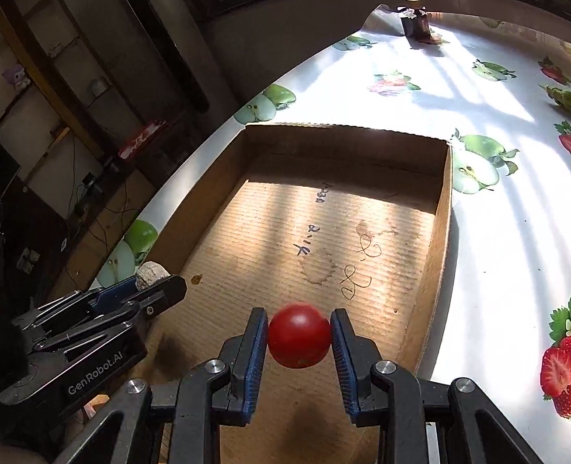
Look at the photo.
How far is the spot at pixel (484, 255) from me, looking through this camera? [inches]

5.9 in

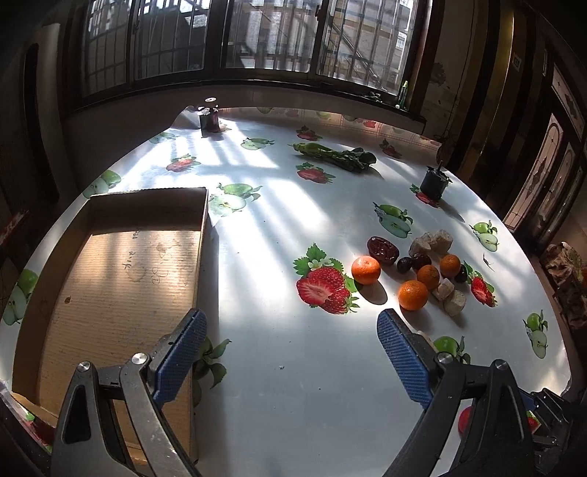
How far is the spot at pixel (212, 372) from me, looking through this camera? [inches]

6.1 in

